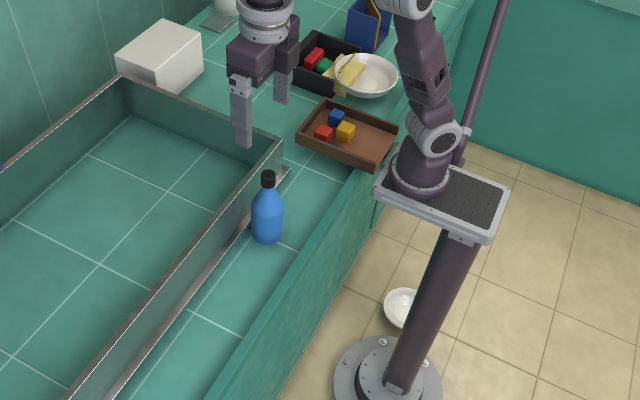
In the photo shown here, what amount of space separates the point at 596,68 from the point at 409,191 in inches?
59.10

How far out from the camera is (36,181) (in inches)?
47.60

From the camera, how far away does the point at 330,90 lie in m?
1.491

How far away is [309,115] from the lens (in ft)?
4.462

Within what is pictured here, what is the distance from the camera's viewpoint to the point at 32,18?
59.19 inches

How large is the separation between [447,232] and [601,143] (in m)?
1.578

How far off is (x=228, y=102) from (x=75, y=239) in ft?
1.702

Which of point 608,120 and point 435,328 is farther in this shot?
point 608,120

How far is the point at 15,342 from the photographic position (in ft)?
3.319

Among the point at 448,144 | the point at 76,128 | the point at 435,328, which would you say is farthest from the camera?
the point at 435,328

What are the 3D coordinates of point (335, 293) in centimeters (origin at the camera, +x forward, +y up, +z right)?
(209.8, -33.8, 5.6)

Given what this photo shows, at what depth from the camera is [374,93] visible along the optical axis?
4.845 ft

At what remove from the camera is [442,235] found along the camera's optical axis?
4.056ft

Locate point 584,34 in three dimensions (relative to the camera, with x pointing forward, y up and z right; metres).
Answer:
(2.185, 0.624, 0.997)

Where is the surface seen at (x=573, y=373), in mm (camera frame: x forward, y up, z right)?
(2022, -605, 884)

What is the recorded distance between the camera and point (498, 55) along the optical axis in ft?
7.874

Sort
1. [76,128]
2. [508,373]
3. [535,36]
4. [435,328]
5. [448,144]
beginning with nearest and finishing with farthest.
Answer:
[448,144]
[76,128]
[435,328]
[508,373]
[535,36]

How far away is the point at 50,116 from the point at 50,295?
2.656 feet

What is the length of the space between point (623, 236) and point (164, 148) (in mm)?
2003

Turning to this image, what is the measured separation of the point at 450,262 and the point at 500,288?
3.488ft

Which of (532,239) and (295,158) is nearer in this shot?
(295,158)

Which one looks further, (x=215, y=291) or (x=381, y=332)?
(x=381, y=332)

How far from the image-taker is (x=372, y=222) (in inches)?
85.95
